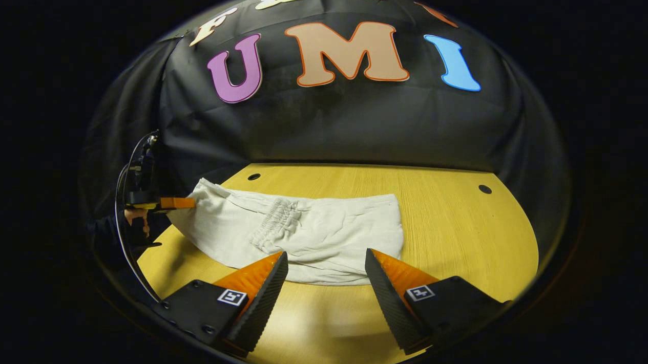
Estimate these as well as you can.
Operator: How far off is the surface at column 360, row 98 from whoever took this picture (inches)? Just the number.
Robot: 17.3
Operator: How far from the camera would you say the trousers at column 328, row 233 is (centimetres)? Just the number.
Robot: 29.9
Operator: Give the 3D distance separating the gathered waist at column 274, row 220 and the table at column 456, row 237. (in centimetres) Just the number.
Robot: 39.1
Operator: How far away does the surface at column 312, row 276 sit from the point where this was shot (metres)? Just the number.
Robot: 0.223
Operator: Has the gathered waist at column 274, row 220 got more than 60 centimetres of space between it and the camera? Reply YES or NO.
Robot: NO
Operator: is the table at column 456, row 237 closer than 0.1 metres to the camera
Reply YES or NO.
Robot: NO
